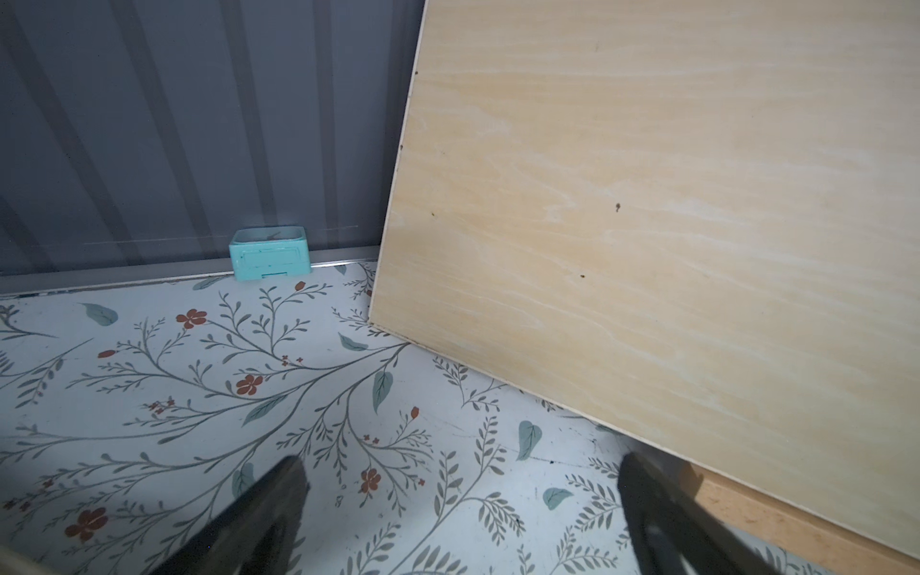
The off-center distance of the teal box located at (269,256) from the gripper centerline is six inches left.
Along the tool axis, the teal box sits beyond the tool tip by eight inches.
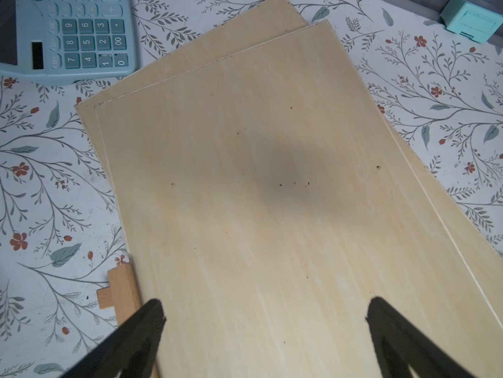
The off-center distance of the small mint box located at (471,21) from the gripper centerline is eleven inches right.
Along the tool axis, the small mint box located at (471,21) sits beyond the tool tip by twelve inches.
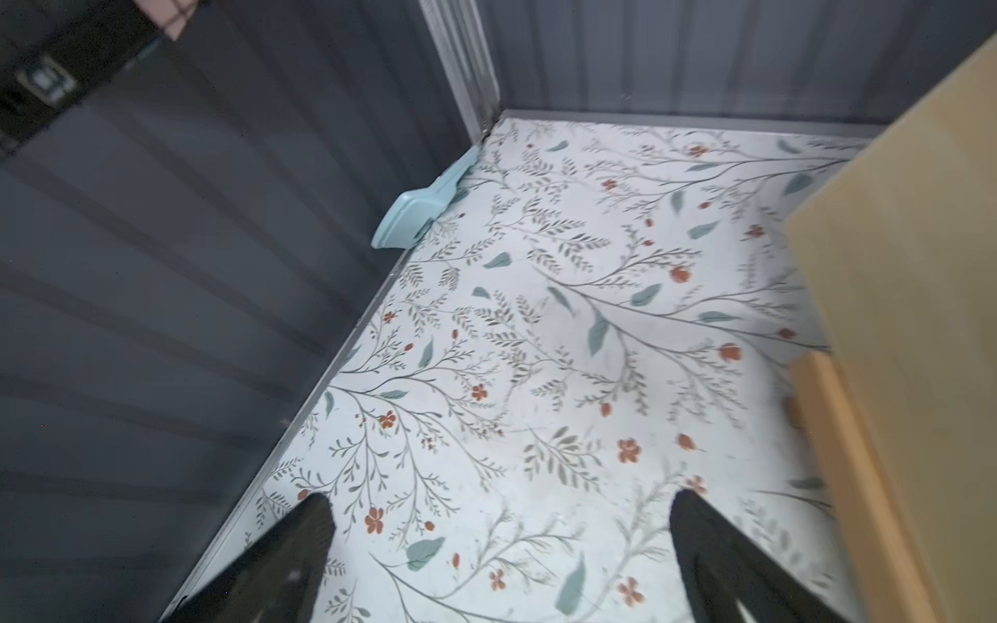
The off-center distance of the light blue clip located at (421,216) from the gripper centerline is three inches left.
Along the tool axis, the light blue clip located at (421,216) sits beyond the tool tip by thirteen inches.
